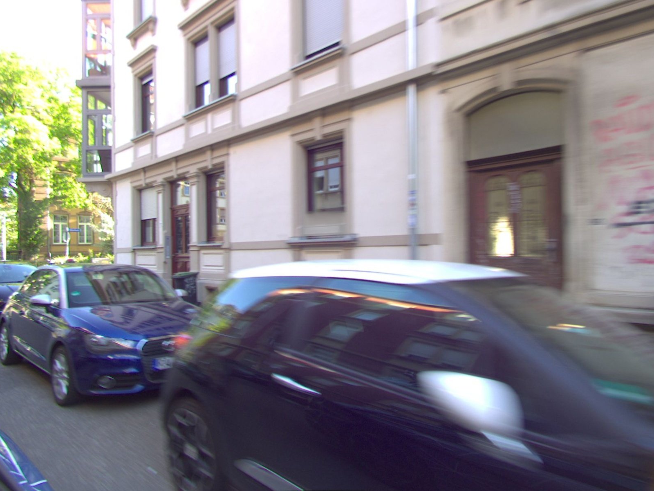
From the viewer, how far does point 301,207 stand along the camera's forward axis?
7.99 m

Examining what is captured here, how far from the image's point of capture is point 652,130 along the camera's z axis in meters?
4.34

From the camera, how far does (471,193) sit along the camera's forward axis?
19.1ft

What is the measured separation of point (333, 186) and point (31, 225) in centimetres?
3925

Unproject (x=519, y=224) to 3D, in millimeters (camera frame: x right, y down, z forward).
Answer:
(2561, -270, 5408)

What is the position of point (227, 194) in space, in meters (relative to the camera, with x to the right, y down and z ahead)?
(-2.31, -1.15, 9.46)

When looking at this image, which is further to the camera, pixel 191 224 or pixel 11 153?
pixel 11 153

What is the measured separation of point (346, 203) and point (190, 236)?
624 centimetres

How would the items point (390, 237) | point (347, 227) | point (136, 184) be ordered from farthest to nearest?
point (136, 184) > point (347, 227) > point (390, 237)

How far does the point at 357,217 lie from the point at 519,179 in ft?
8.48

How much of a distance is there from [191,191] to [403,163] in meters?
6.27

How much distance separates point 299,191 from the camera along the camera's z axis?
26.1ft

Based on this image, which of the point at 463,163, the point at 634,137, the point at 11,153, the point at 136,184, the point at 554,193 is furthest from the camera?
the point at 11,153

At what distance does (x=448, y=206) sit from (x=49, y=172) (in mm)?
40105

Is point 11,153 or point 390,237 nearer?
point 390,237

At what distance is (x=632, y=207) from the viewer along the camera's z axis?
4474mm

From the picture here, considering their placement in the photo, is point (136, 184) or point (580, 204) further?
point (136, 184)

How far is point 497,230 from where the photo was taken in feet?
18.5

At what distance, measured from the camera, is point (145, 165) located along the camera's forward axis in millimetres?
12182

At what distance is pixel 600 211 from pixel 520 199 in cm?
97

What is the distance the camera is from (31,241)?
120ft

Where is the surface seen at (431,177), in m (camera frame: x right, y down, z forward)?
(1.56, -0.99, 6.08)

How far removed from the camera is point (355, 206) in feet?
23.0
